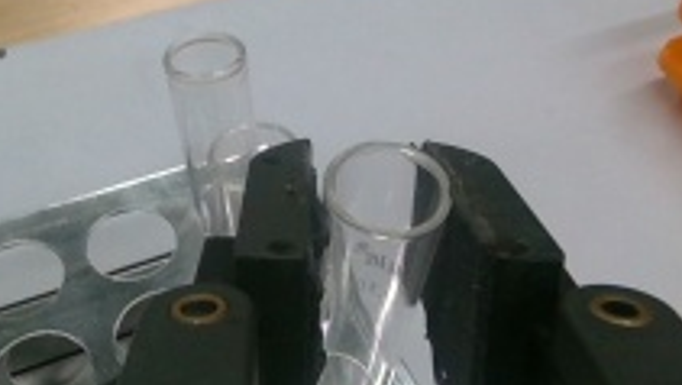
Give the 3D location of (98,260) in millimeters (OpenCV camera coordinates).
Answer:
(-49, 14, 139)

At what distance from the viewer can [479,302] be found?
80 mm

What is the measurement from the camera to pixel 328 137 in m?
0.274

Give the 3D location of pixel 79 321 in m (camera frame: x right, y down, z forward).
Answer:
(-0.050, 0.024, 0.130)

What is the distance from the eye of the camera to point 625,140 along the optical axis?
29.0 cm

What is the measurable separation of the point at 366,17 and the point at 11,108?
16.2cm

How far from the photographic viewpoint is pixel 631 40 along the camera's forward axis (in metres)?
0.335

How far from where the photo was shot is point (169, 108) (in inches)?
10.89

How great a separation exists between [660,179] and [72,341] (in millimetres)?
230

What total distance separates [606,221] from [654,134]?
0.189ft

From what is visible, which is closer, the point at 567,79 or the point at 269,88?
the point at 269,88

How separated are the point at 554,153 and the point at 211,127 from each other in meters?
0.196

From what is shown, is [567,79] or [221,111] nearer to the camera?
[221,111]

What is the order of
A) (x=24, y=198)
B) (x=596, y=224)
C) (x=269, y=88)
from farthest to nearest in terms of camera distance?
(x=269, y=88) > (x=596, y=224) > (x=24, y=198)

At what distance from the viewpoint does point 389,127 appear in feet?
0.924

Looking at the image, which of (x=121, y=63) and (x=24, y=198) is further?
(x=121, y=63)

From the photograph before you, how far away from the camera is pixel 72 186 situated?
0.803ft

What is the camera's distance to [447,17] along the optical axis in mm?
335

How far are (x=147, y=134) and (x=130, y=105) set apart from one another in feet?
0.059

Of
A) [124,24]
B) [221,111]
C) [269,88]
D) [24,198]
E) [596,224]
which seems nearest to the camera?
[221,111]

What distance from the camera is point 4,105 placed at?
10.62 inches

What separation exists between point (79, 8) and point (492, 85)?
20.9cm

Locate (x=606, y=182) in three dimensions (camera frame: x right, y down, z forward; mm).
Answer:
(100, -4, 273)
